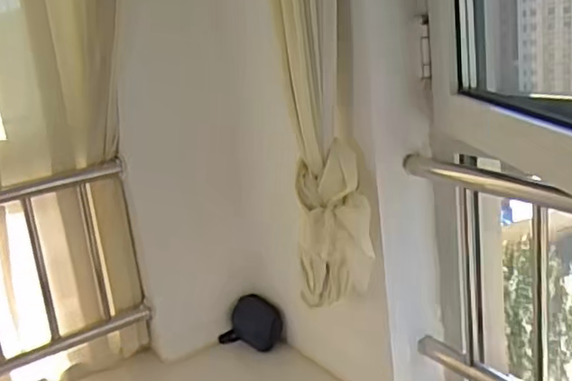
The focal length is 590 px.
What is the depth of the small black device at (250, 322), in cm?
146.0
